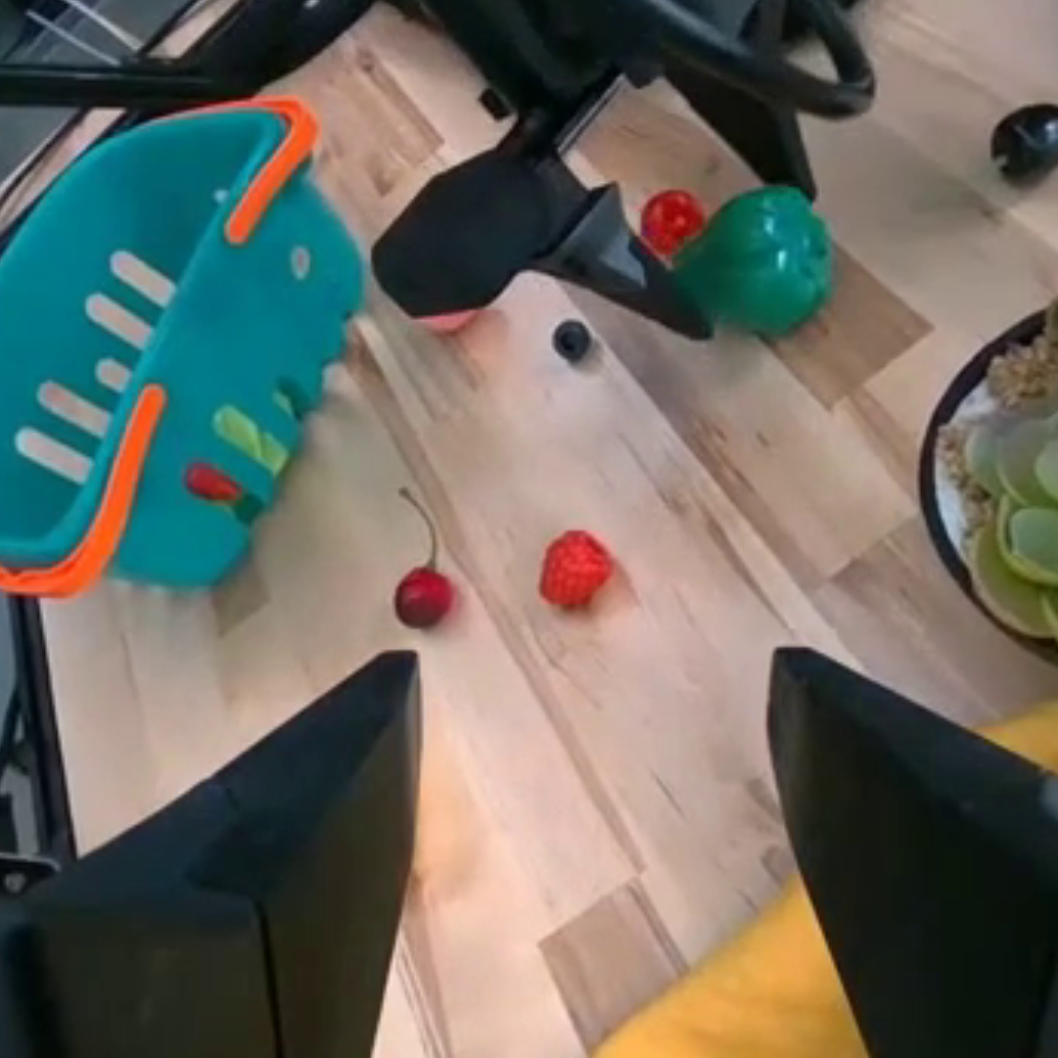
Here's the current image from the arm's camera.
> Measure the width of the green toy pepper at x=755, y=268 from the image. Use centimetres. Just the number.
4.7
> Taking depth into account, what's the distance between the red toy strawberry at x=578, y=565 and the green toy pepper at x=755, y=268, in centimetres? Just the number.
11.6
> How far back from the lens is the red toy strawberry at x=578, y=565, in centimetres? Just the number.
34.5
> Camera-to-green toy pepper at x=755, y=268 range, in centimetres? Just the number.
33.1
